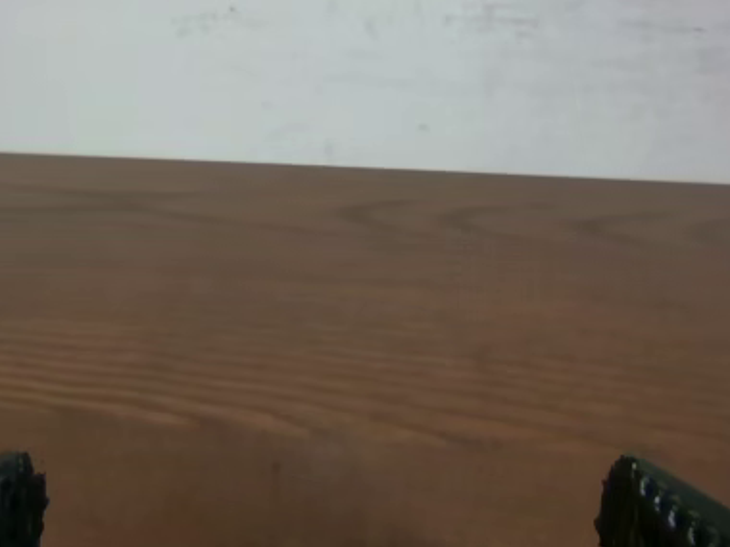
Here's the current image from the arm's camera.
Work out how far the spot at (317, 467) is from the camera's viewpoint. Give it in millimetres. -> 304 millimeters
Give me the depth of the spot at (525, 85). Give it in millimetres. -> 573 millimeters
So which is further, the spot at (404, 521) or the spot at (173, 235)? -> The spot at (173, 235)
